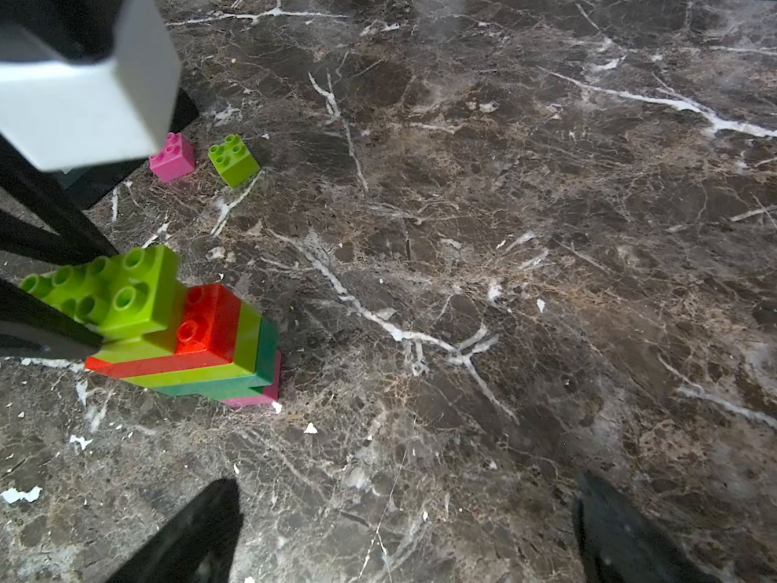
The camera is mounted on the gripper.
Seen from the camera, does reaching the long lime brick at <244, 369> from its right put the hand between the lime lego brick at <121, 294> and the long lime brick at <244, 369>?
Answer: no
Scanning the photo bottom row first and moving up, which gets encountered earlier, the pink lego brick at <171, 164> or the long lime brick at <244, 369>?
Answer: the long lime brick
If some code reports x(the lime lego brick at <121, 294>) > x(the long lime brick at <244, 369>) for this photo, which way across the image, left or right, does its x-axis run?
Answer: left
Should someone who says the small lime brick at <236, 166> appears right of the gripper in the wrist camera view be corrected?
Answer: yes
